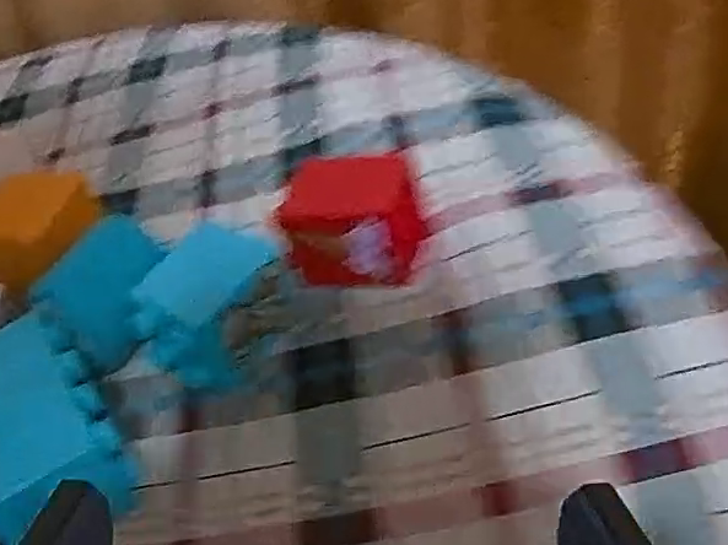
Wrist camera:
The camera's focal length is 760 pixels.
Question: What's the minimum gripper opening that fits around the red cube at [354, 220]?
Answer: approx. 1.8 in

